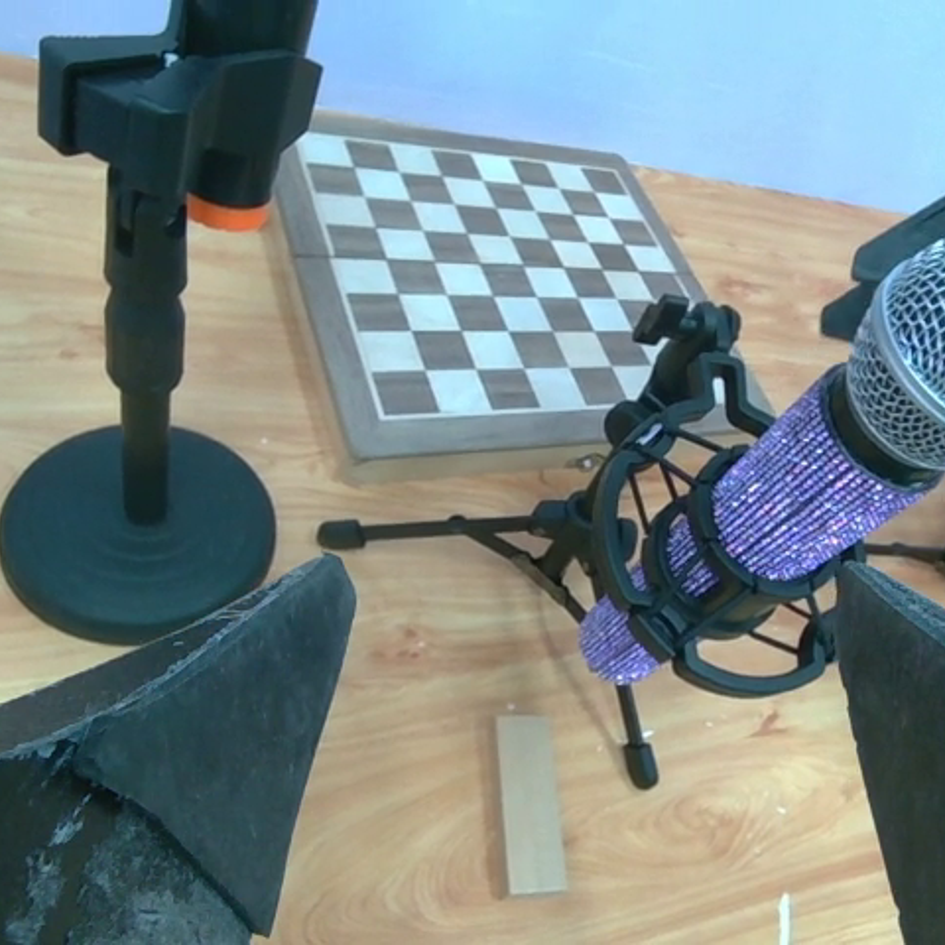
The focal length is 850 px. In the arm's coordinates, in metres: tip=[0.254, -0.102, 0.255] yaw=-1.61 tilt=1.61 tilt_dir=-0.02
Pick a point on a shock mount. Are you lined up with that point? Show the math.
Shock mount: at (711, 571)
Where the gripper would land if it went straight down: (355, 923)
Offset right in the picture ≈ 0.067 m
Offset up in the picture ≈ 0.065 m
Picture right, in the arm's axes = (cos(yaw), sin(yaw)) = (cos(-1.61), sin(-1.61)) = (-0.039, -0.999)
Picture up, in the arm's axes = (-sin(yaw), cos(yaw)) = (0.999, -0.039)
Move = offset right × picture right + offset up × picture up = 0.067 × (-0.039, -0.999) + 0.065 × (0.999, -0.039) = (0.062, -0.069) m
Goal = tip + move = (0.254, -0.102) + (0.062, -0.069) = (0.316, -0.171) m
Length of the move = √(0.062² + (-0.069)²) = 0.093 m
Lined up (within 0.02 m)? 0.093 ≥ 0.02, so no
